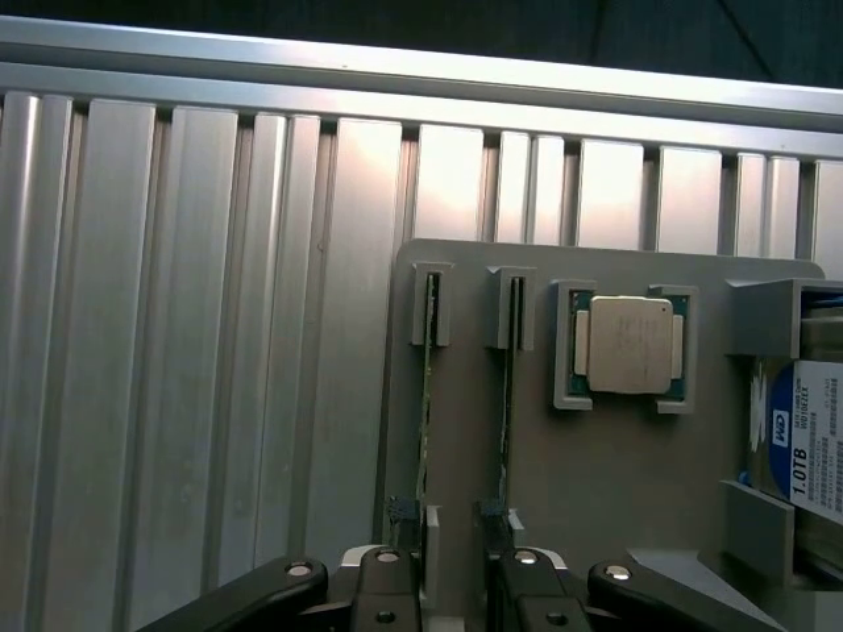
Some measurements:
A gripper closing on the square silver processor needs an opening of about 3.8 cm.
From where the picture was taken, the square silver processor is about 23.0 cm away.
